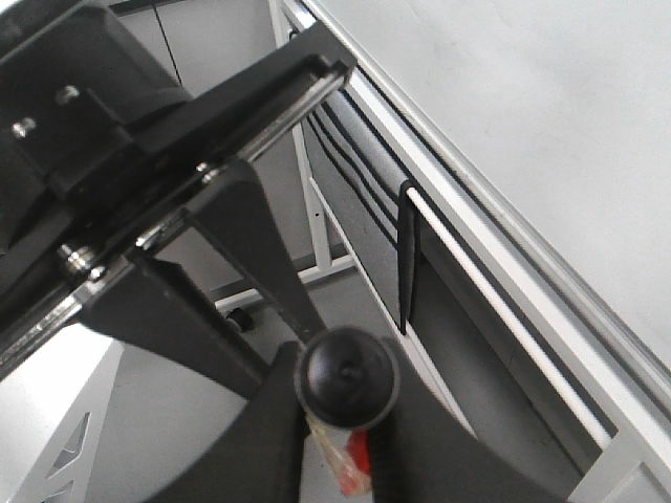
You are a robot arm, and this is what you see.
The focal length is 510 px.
So how far away from us is the point at x=503, y=297 in this picture?
A: 17in
B: 31in
A

How far away from the viewer does the point at x=90, y=222 sit?
A: 8in
B: 5in
B

Say whether the point at x=154, y=209 is located less than 10in from the camera that shot this.
A: No
B: Yes
B

Along the viewing direction, how far away is the point at x=226, y=35?
A: 124in
B: 32in
C: 63in
B

For this image, determine the depth of the point at x=167, y=432.
A: 45in
B: 13in
C: 7in
D: 24in
A

